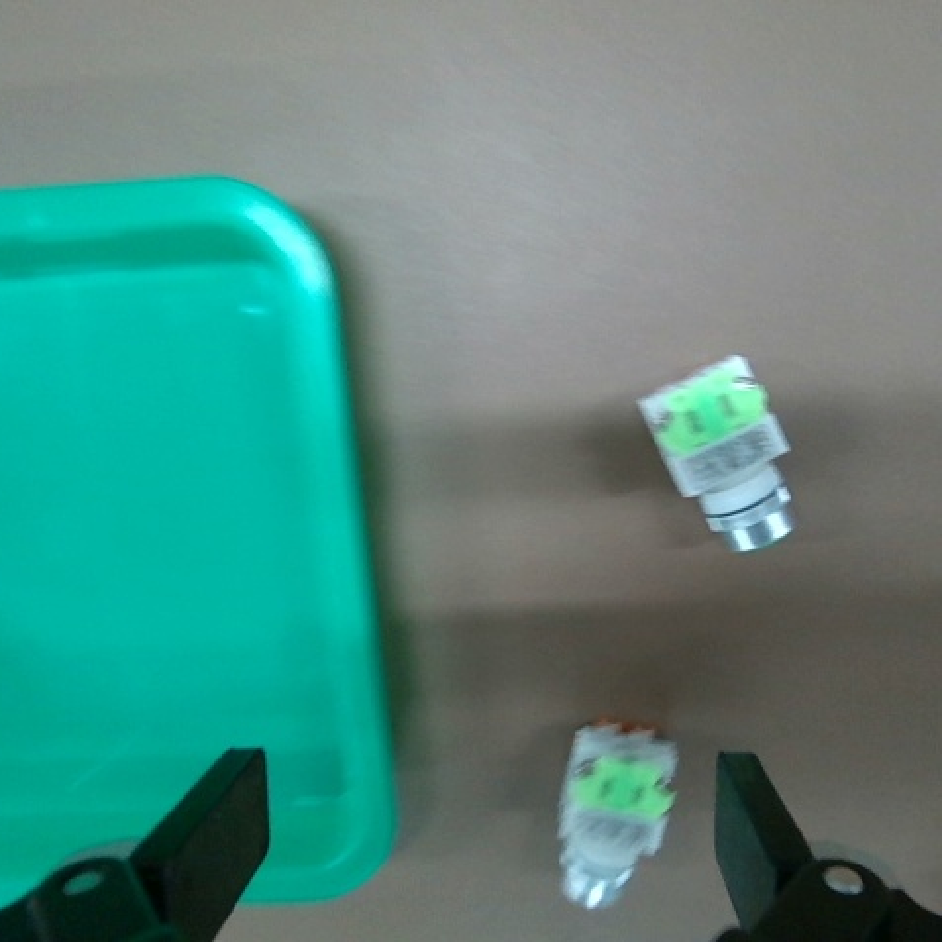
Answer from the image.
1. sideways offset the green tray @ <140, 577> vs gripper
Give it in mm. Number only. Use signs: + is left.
+152
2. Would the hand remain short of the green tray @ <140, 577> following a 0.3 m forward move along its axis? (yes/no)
no
